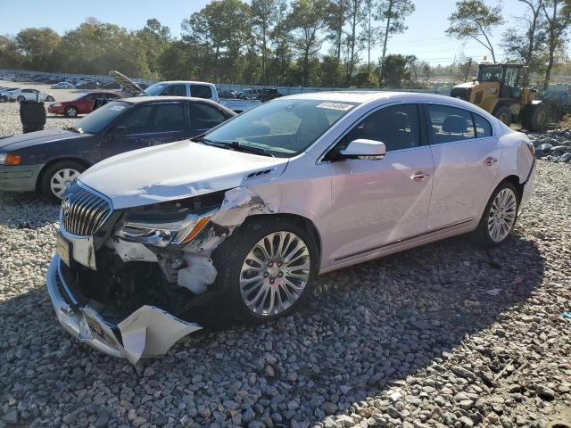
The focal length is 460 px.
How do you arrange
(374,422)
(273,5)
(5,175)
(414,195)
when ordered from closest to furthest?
1. (374,422)
2. (414,195)
3. (5,175)
4. (273,5)

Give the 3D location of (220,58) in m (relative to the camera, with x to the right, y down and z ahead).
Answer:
(-9.29, -22.36, 65.56)

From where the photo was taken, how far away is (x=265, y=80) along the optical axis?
59.3 metres

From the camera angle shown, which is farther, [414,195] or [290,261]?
[414,195]

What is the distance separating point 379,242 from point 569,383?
168 cm

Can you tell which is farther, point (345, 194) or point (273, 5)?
point (273, 5)

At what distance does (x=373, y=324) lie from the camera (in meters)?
3.56

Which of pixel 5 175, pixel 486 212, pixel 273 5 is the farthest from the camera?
pixel 273 5

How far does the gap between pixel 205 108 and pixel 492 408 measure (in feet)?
21.1

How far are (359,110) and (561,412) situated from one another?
8.47ft

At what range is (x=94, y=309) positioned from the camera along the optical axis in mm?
2836

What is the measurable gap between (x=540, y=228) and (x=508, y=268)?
68.3 inches

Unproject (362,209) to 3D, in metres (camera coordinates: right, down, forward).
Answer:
(0.63, -0.04, 3.76)

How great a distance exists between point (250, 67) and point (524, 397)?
65.1 m

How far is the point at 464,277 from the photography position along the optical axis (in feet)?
14.8

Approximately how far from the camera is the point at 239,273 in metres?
3.08

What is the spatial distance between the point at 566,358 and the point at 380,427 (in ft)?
5.49

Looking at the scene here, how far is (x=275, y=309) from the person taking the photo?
3395 mm

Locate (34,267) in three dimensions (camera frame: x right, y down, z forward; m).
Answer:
(-2.46, 0.52, 4.48)

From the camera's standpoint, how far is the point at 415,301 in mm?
3965

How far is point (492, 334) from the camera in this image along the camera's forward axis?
138 inches

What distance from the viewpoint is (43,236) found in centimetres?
539

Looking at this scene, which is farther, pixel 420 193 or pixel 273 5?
pixel 273 5
